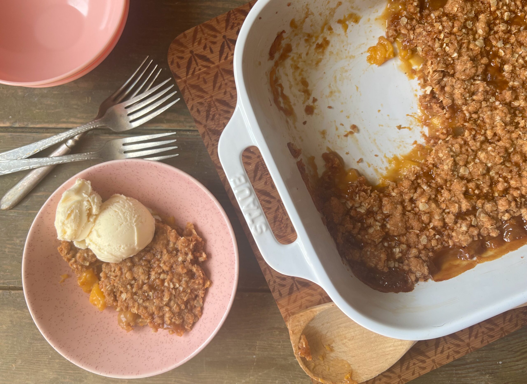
Which is farther from the spot the photo was taken from, the vanilla ice cream scoop located at x=120, y=229 or the baking dish handle located at x=252, y=205?
Answer: the vanilla ice cream scoop
Distance from the vanilla ice cream scoop located at x=120, y=229 to the baking dish handle located at x=252, y=205?
Answer: ~12 centimetres
Distance of the pink speckled bowl located at x=103, y=327 from the lens?
Answer: ~33 centimetres
distance from camera to point x=224, y=104?
Answer: ~32 centimetres
Kindly provide the distance between the fork tines located at x=147, y=146 and the pink speckled bowl located at x=103, y=327.
Answer: ~16 centimetres
Estimate the distance between the camera and point x=380, y=292.
Answer: ~30 centimetres
